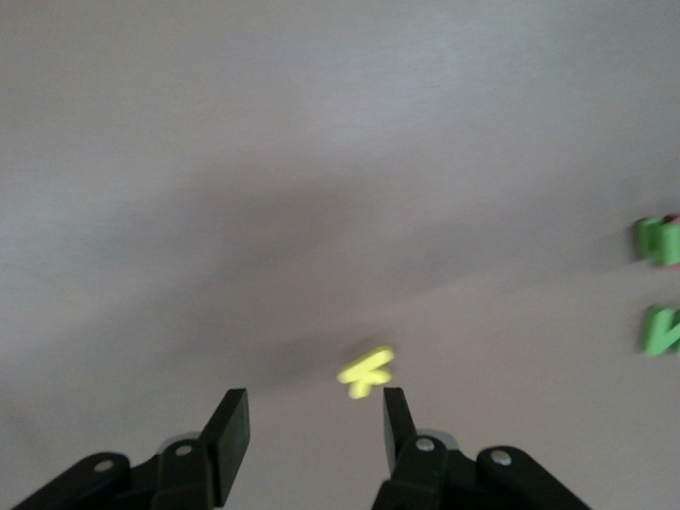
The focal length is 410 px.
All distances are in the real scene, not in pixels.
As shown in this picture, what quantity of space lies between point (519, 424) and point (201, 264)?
23.6 centimetres

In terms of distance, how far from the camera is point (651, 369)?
271 mm

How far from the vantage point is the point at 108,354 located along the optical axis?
26.0 cm

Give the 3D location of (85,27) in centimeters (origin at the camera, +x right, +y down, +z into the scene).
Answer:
(-13.2, -11.8, 20.9)

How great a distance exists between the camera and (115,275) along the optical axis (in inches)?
9.70

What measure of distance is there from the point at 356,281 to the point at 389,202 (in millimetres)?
51

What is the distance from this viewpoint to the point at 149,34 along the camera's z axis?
0.211m

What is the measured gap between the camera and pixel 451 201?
23.8cm

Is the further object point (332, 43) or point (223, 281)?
point (223, 281)

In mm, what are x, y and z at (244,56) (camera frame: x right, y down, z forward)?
(-51, -105, 215)

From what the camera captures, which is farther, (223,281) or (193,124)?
(223,281)

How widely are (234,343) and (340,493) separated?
13.8 centimetres

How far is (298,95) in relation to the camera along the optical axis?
8.68 inches

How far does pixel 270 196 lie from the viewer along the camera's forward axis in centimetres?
23.5

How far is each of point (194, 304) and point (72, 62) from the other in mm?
146

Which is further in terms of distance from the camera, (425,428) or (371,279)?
(425,428)

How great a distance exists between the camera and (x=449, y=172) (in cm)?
23.3

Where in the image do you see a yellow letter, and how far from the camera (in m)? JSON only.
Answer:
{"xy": [367, 372], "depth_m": 0.259}
